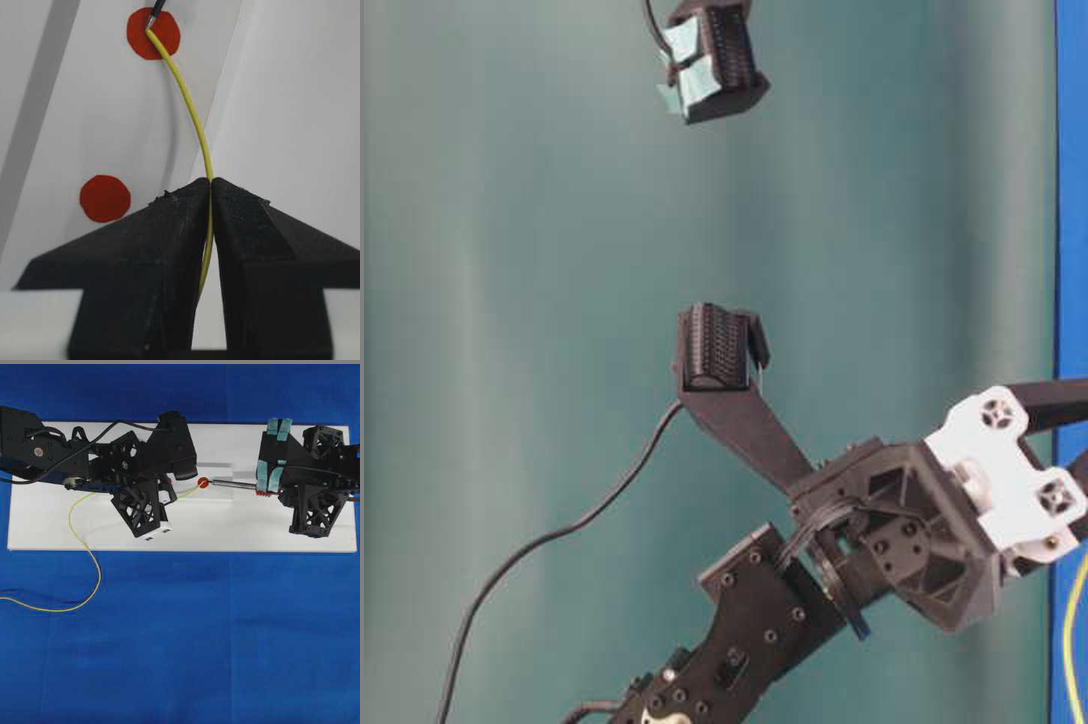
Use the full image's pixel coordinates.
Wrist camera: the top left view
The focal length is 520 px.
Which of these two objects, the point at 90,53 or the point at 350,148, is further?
the point at 350,148

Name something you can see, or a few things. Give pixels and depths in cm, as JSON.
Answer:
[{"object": "solder", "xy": [192, 115], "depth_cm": 17.3}, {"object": "soldering iron", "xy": [159, 6], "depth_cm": 16.2}]

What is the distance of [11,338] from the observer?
0.065 metres

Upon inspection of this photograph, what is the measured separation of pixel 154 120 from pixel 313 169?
0.071 meters

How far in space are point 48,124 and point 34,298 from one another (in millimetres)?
107

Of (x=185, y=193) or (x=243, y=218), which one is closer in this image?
(x=243, y=218)

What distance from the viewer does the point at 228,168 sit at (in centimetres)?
20.0

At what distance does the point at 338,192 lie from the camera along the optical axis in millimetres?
205

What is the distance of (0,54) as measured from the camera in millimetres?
190

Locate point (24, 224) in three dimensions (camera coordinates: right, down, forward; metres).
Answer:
(-0.051, 0.015, 0.173)

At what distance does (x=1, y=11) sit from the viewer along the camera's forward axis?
189 mm

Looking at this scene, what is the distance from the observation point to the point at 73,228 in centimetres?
17.3

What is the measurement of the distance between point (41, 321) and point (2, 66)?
0.144m

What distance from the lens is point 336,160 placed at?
0.204 m

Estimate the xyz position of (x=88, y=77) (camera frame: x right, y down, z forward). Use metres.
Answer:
(-0.029, -0.033, 0.169)

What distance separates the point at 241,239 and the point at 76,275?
3.4 cm

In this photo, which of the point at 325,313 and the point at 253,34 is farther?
the point at 253,34

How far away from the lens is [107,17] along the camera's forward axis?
0.167 metres
